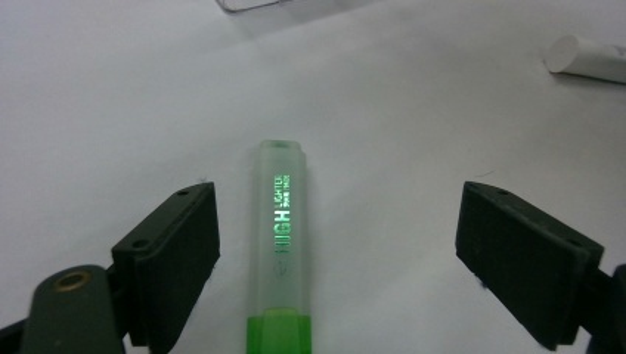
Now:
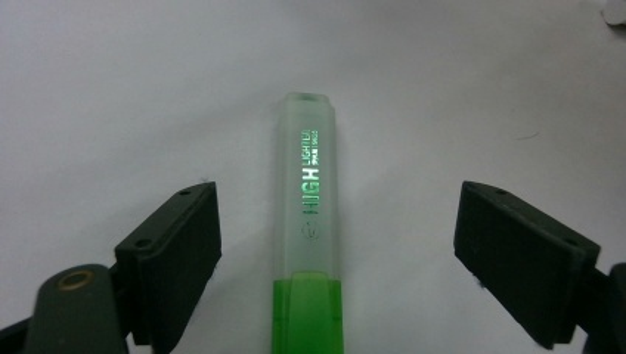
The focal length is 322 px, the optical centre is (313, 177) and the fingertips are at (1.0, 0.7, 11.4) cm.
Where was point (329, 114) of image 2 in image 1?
[301, 159]
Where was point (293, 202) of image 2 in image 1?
[266, 243]
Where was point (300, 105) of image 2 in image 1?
[273, 152]
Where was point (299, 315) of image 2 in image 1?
[270, 350]
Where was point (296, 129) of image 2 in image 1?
[269, 174]
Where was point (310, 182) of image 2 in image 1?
[282, 223]
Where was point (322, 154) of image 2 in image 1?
[293, 196]
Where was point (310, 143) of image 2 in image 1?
[282, 187]
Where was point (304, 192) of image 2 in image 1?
[276, 233]
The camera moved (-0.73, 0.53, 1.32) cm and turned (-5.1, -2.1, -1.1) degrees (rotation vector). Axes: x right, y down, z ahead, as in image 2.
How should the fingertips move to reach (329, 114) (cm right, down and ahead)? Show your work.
In image 1: (301, 159)
Lens distortion: small
Corrected for the turn = (301, 159) rotated by (5.1, 2.1, 1.1) degrees = (313, 130)
Parallax in x = 313 - 329 = -16 px
Pixels from centre = 313 - 313 = 0 px
Depth = (focal length × move right - pixels from centre × move ahead) / parallax = (322 × (-0.73) - 0 × 1.32) / (-16) = (-235.06 - 0) / (-16) = -235.06 / (-16) = 14.7 cm
Right of the camera = (x - centre x) × depth / focal length = (329 - 313) × 14.7 / 322 = 0.7 cm
Down from the camera = (y - centre y) × depth / focal length = (114 - 177) × 14.7 / 322 = -2.9 cm
From the fingertips = (right, down, depth) - fingertips = (0.7, -2.9, 14.7) - (1.0, 0.7, 11.4) = (-0.3, -3.6, 3.3) cm
Between the fingers? no
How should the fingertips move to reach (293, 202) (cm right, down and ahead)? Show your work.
In image 1: (266, 243)
Lens distortion: small
Corrected for the turn = (266, 243) rotated by (5.1, 2.1, 1.1) degrees = (278, 213)
Parallax in x = 278 - 293 = -15 px
Pixels from centre = 278 - 313 = -35 px
Depth = (focal length × move right - pixels from centre × move ahead) / parallax = (322 × (-0.73) - (-35) × 1.32) / (-15) = (-235.06 - (-46.2)) / (-15) = -188.86 / (-15) = 12.6 cm
Right of the camera = (x - centre x) × depth / focal length = (293 - 313) × 12.6 / 322 = -0.8 cm
Down from the camera = (y - centre y) × depth / focal length = (202 - 177) × 12.6 / 322 = 1.0 cm
From the fingertips = (right, down, depth) - fingertips = (-0.8, 1.0, 12.6) - (1.0, 0.7, 11.4) = (-1.8, 0.3, 1.2) cm
Between the fingers? maybe
